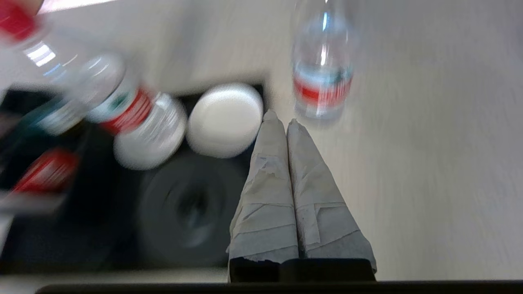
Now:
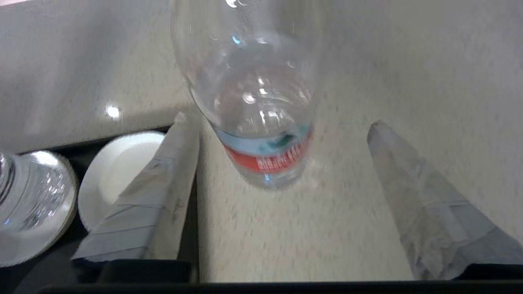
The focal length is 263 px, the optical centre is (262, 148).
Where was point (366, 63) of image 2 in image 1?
[390, 50]
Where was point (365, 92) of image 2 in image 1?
[387, 70]
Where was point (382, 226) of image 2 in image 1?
[392, 155]
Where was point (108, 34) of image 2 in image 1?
[197, 21]
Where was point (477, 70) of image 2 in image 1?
[470, 58]
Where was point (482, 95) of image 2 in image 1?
[472, 76]
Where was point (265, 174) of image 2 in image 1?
[318, 108]
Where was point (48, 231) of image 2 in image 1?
[167, 149]
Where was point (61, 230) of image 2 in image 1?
[175, 149]
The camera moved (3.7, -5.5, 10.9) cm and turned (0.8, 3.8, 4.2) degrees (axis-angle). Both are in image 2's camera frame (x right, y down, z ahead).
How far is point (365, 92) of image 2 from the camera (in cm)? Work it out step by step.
In image 1: (387, 70)
Lens distortion: small
Without the rotation = (387, 70) rotated by (-0.8, -3.8, -4.2) degrees = (360, 68)
Disparity in y = 68 - 92 = -24 px
Pixels from centre = 68 - 148 = -80 px
Depth = (focal length * move down - pixels from centre * move ahead) / disparity = (263 * (-5.5) - (-80) * 10.9) / (-24) = (-1446.5 - (-872)) / (-24) = -574.5 / (-24) = 23.9 cm
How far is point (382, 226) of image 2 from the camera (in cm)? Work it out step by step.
In image 1: (392, 155)
Lens distortion: small
Without the rotation = (392, 155) rotated by (-0.8, -3.8, -4.2) degrees = (371, 150)
Disparity in y = 150 - 226 = -76 px
Pixels from centre = 150 - 148 = 2 px
Depth = (focal length * move down - pixels from centre * move ahead) / disparity = (263 * (-5.5) - 2 * 10.9) / (-76) = (-1446.5 - 21.8) / (-76) = -1468.3 / (-76) = 19.3 cm
